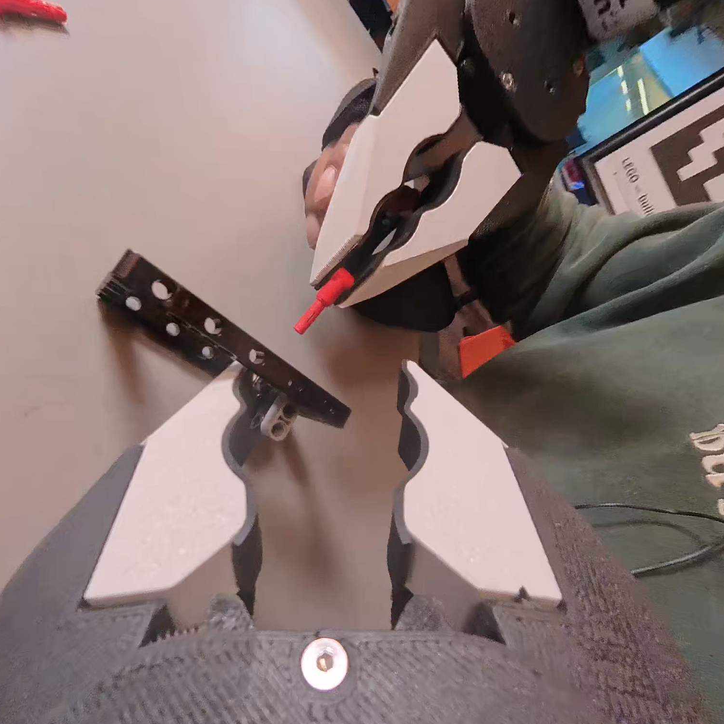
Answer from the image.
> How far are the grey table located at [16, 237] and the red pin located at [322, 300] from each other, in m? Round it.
0.11 m.
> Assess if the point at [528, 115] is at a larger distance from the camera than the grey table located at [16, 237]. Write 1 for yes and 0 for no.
1
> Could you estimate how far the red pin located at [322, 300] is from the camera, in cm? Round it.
16 cm.
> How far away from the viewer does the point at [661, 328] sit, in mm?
278 mm.
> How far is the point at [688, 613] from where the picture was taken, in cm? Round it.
17 cm.
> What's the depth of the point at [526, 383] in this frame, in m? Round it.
0.30 m.
